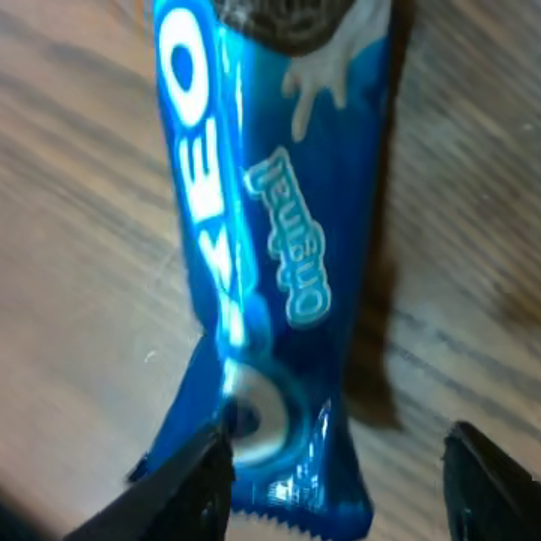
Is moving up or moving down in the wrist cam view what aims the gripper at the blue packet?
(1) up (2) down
(1) up
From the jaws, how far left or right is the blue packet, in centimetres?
1.0 centimetres to the left
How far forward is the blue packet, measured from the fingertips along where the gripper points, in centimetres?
1.1 centimetres
